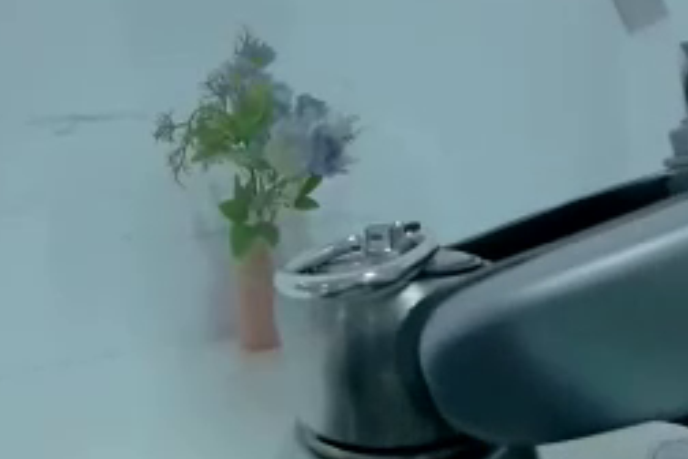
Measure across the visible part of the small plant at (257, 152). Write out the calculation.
Actual size ≈ 15.4 cm
Edge pixels: (200, 98), (316, 207)
Size in pixels = √((316 - 200)² + (207 - 98)²) = 159 px
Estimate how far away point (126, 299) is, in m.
0.44
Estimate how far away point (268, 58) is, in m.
0.32
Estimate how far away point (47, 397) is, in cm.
33.0
